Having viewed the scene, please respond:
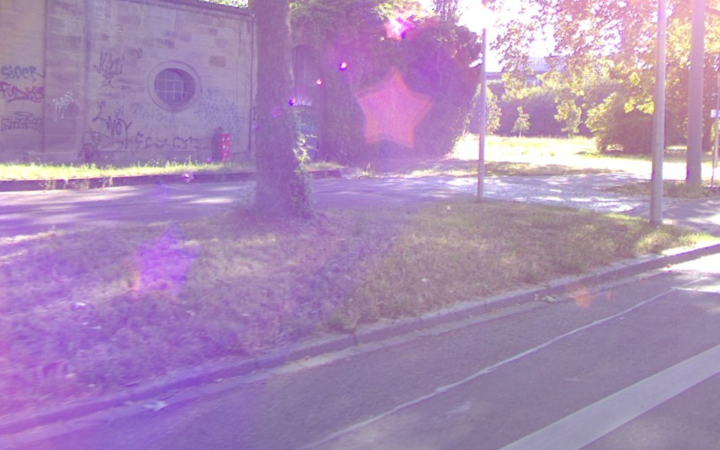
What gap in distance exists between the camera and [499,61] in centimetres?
3327

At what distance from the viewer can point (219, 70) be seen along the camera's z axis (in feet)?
67.5

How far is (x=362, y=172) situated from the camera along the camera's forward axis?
2041 centimetres

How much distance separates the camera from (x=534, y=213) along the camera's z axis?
1233cm

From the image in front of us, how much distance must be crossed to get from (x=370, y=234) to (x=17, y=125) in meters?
10.7

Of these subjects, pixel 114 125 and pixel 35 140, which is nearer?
pixel 35 140

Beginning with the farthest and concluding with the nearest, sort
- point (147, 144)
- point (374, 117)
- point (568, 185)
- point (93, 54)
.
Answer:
point (374, 117) → point (568, 185) → point (147, 144) → point (93, 54)

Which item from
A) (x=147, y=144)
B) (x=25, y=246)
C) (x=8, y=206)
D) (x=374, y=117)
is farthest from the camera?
(x=374, y=117)

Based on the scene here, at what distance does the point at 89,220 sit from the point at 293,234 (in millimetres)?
3298

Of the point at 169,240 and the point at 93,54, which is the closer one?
the point at 169,240

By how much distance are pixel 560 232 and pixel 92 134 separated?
38.4 ft

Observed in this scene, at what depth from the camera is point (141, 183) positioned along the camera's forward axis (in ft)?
47.0

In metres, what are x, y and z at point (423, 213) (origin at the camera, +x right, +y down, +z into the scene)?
(0.94, -0.19, 11.62)

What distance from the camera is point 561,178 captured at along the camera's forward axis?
22438 millimetres

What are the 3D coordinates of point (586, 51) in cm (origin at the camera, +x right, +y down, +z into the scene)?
(1021, -773, 3466)

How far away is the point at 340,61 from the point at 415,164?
426 cm

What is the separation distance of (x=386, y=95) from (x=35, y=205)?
17.5 m

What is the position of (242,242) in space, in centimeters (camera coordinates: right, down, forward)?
(-128, 19, 782)

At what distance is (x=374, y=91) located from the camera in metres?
25.9

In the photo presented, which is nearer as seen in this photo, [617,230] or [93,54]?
[617,230]

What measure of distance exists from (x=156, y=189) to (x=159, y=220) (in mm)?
4132

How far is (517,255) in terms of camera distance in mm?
8977

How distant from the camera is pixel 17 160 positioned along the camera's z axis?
51.0 ft
